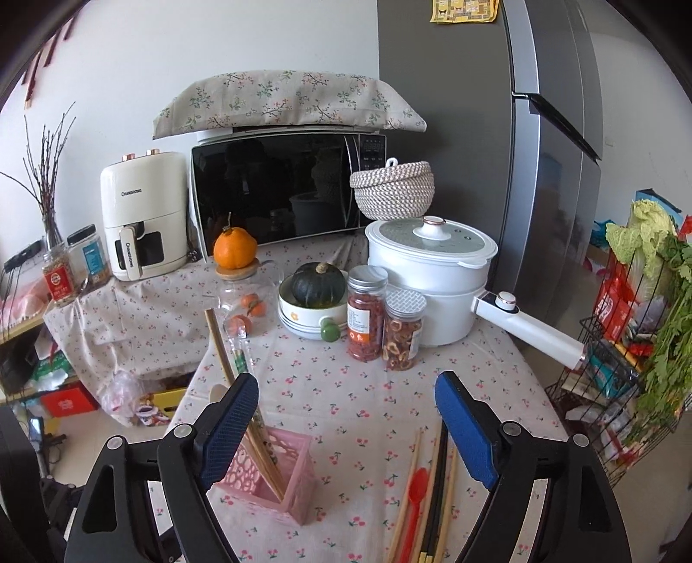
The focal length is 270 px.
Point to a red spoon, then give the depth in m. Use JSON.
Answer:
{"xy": [416, 483], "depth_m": 0.245}

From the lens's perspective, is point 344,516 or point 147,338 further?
point 147,338

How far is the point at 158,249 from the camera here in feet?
1.591

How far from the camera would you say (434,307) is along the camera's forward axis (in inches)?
15.41

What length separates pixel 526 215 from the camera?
46.7cm

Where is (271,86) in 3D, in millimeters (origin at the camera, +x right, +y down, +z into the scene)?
(-149, -424, 372)

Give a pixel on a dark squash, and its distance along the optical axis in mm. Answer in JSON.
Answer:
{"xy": [318, 286], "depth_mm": 451}

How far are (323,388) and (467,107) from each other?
0.712m

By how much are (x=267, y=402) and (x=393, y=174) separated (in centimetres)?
41.9

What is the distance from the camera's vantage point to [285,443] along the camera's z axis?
0.731 ft

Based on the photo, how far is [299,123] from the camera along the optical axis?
0.448 m

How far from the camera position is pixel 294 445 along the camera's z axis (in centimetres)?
22.1

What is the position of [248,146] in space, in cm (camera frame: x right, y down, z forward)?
(-19.7, -31.4, 43.3)

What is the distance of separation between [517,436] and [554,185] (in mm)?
693

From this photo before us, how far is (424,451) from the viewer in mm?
290

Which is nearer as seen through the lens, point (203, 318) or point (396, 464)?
point (396, 464)

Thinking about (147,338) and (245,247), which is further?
(147,338)

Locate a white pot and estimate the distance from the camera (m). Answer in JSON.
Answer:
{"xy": [433, 277], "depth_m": 0.367}

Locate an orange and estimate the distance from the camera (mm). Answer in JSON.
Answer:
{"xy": [236, 249], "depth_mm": 411}

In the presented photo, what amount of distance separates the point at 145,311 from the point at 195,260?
7.12 inches

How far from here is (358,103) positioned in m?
0.458
